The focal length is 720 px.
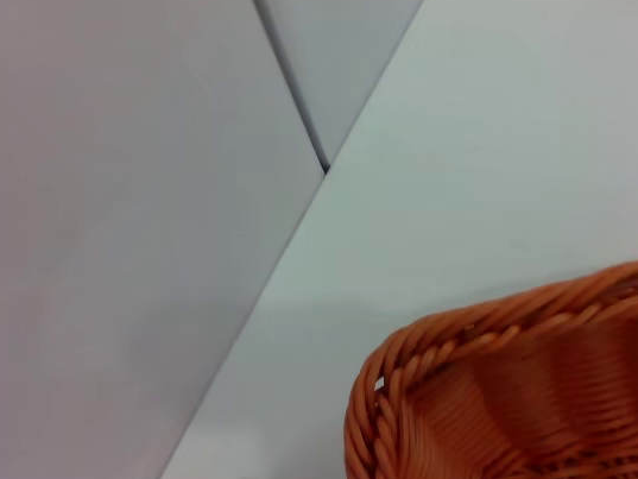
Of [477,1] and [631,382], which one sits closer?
[631,382]

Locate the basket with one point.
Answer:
(408, 385)

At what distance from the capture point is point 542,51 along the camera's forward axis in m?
0.396

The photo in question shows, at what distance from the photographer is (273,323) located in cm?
35.9

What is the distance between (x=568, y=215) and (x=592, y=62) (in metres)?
0.093

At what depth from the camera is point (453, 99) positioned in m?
0.392

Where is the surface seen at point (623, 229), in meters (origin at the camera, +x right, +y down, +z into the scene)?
(0.141, -0.004, 0.342)

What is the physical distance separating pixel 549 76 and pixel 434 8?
3.25 inches

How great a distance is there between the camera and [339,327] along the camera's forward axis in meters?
0.350

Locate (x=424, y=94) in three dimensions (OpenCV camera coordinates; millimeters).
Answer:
(58, -79, 397)

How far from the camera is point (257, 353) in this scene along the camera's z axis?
0.355 metres

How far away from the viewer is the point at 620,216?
13.56 inches

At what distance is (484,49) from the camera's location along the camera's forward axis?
404mm

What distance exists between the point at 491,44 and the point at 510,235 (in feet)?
0.394

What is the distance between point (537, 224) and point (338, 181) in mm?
103

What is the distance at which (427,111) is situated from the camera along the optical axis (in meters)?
0.392
